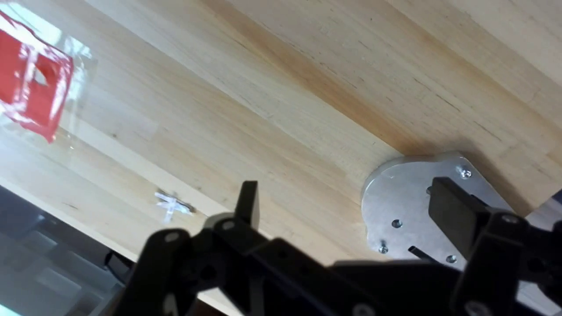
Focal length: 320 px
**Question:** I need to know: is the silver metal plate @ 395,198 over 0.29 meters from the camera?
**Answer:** yes

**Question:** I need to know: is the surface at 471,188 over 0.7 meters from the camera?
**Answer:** no

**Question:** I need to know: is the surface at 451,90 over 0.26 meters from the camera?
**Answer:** yes

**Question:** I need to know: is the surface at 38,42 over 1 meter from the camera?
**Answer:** no

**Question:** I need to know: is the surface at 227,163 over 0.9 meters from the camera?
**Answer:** no

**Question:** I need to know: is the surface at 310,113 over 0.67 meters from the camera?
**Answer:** no

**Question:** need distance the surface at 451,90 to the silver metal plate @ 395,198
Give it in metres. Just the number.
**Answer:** 0.155

